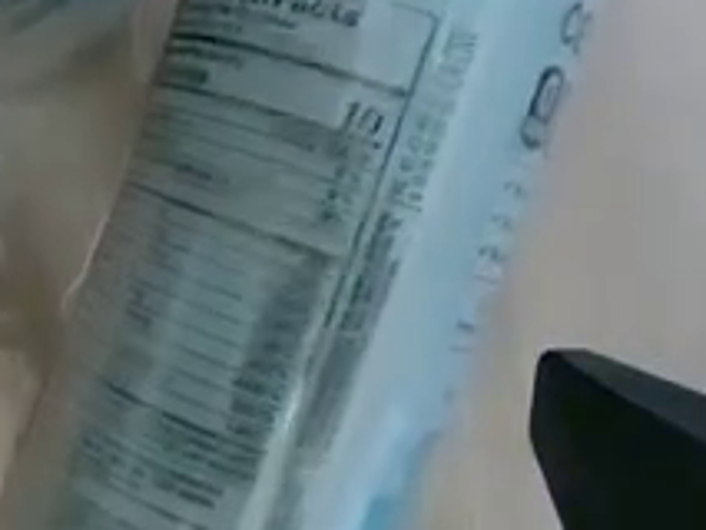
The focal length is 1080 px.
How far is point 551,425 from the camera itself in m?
0.114

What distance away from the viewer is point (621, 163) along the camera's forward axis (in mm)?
206

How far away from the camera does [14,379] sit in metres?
0.184

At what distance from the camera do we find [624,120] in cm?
20.5

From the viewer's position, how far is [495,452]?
206mm

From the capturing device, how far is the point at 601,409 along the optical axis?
0.103 meters

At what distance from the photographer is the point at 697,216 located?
0.210 metres

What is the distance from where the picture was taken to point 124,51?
18.2cm
